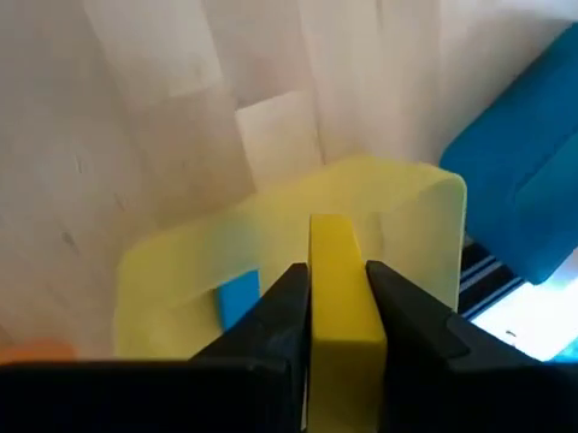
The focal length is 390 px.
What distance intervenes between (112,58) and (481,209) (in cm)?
25.2

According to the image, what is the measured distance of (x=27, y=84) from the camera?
0.16m

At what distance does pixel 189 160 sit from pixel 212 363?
0.569 feet

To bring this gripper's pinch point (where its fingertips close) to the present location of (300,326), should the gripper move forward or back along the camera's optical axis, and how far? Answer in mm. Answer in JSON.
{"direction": "back", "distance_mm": 40}

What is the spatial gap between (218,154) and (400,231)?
146 mm

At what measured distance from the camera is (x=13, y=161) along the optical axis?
0.17 m

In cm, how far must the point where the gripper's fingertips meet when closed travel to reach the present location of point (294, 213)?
10.6

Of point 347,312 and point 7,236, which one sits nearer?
point 347,312

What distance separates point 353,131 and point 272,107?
0.188ft

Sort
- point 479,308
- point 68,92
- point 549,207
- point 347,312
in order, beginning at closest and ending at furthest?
1. point 347,312
2. point 68,92
3. point 549,207
4. point 479,308

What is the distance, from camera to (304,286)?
0.09 metres

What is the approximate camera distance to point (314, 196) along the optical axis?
221 millimetres

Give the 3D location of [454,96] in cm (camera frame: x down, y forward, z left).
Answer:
(-8.3, 26.7, -11.5)

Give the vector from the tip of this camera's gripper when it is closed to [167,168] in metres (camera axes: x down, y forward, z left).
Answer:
(-0.042, 0.087, 0.074)

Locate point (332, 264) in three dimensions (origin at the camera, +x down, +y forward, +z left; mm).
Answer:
(12, 103, -12)

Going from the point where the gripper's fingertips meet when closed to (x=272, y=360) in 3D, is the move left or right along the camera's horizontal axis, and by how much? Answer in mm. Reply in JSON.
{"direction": "left", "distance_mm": 16}

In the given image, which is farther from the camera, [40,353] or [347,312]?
[40,353]

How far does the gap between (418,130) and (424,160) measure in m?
0.03

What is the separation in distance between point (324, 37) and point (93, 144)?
4.94 inches

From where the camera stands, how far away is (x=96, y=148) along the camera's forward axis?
0.18 metres

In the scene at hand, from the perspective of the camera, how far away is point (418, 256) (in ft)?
0.87

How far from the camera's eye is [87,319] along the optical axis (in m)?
0.21

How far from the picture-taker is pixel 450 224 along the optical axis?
0.23 metres

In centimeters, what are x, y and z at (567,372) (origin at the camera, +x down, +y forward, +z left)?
(1.5, 3.6, -2.7)

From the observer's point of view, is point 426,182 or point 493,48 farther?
point 493,48

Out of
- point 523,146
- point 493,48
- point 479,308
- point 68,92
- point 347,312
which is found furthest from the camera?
point 479,308

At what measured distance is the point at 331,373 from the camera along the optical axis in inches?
2.90
